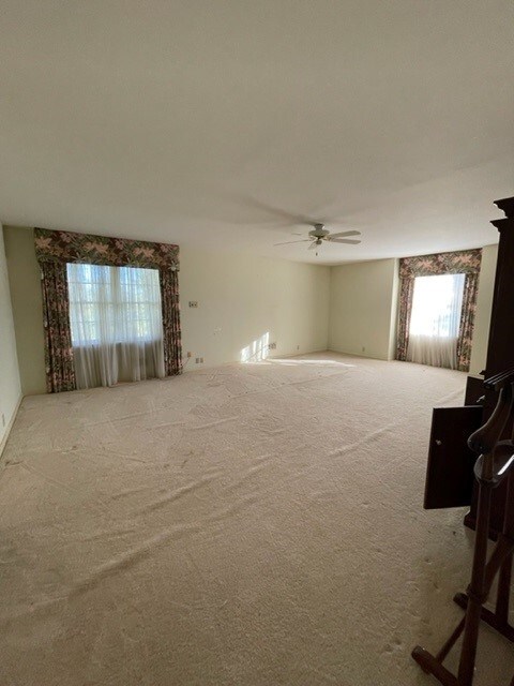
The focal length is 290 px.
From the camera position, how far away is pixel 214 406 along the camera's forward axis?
368cm

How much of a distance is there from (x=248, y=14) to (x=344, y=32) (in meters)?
0.37

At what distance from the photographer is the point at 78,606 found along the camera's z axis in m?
1.29

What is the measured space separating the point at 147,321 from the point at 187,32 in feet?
13.8

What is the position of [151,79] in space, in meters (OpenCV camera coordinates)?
(-0.49, -1.22, 1.33)

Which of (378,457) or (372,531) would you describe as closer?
(372,531)

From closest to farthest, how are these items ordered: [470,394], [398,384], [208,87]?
[208,87] → [470,394] → [398,384]

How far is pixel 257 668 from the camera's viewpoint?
1.07m

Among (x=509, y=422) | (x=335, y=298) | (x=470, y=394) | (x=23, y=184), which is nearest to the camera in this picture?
(x=509, y=422)

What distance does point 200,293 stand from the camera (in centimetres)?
548

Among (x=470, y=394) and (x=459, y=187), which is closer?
(x=470, y=394)

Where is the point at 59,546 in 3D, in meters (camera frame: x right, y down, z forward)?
(-1.11, 1.14, 1.61)

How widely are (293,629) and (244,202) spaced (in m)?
3.08

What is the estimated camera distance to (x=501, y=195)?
2641 millimetres

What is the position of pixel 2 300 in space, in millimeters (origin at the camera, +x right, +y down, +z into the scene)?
(-2940, -489, 3301)

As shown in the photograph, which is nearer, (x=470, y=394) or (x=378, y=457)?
(x=470, y=394)

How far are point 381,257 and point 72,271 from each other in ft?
19.2

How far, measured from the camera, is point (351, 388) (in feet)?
14.7

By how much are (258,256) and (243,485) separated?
5.00 m

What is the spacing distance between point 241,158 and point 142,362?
12.6 ft

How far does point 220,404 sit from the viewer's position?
375cm

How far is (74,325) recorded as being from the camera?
14.0ft

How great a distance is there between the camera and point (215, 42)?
44.6 inches
